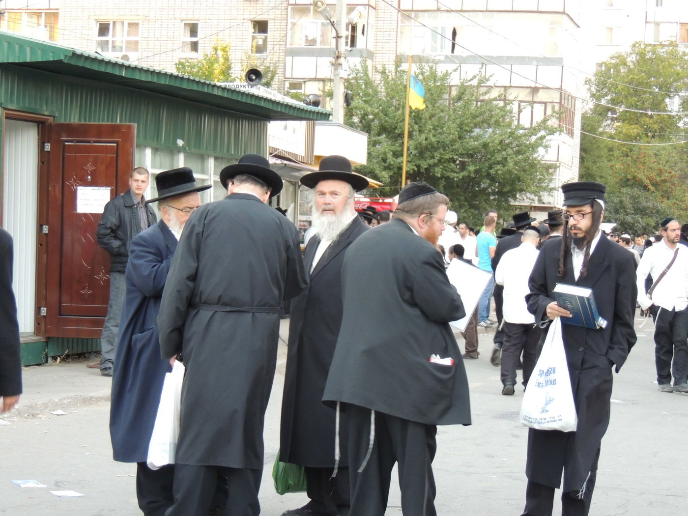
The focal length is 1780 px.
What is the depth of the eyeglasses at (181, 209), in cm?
880.0
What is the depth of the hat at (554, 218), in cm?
2050.0
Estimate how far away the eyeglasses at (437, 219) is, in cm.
800.0
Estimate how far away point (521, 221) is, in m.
20.530
